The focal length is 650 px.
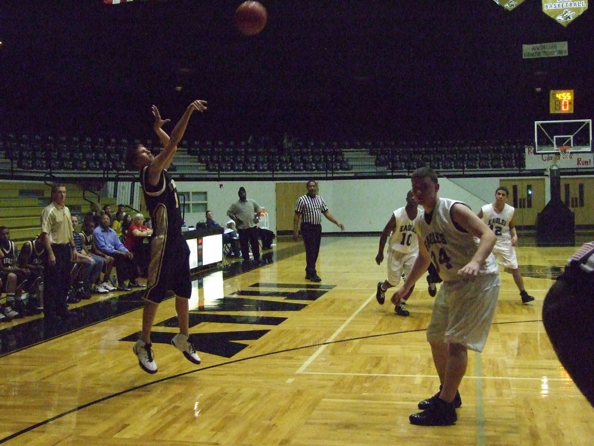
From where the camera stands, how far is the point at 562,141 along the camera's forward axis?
2067cm

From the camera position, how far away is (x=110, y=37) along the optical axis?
64.1 feet

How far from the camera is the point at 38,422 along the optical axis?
4145 mm

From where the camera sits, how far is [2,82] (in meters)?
20.7

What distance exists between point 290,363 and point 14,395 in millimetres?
2188

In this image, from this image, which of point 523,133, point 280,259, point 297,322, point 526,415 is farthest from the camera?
point 523,133

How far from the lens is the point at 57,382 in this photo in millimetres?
5117

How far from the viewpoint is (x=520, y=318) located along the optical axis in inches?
300

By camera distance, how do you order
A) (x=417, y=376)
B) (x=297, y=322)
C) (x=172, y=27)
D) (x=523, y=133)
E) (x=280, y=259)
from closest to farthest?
1. (x=417, y=376)
2. (x=297, y=322)
3. (x=280, y=259)
4. (x=172, y=27)
5. (x=523, y=133)

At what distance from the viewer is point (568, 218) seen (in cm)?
2203

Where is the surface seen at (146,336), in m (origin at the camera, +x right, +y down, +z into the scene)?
(-1.19, 0.90, 5.17)

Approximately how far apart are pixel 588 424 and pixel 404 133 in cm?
2575

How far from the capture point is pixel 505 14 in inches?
779

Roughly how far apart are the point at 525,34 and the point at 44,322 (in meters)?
18.6

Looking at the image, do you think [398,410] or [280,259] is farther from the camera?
[280,259]

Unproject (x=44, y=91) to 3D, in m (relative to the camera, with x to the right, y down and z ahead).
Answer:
(-8.46, -4.38, 21.89)

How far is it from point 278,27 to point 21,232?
1029 cm

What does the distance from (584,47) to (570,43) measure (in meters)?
0.87

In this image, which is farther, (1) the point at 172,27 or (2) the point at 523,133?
(2) the point at 523,133

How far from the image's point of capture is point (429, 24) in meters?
20.6

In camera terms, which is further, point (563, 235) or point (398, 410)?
point (563, 235)

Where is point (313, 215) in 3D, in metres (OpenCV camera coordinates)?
(0.28, -0.13, 11.42)

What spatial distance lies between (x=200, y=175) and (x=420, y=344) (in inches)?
760
